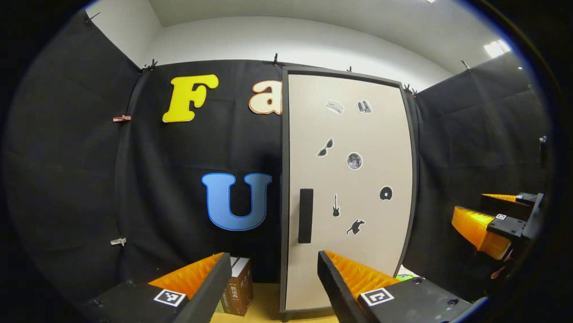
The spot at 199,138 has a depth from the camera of 82 cm.
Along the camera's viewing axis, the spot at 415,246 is 86 cm out.
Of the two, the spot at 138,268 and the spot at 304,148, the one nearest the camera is the spot at 304,148.
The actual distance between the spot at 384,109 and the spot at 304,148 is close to 28 cm.
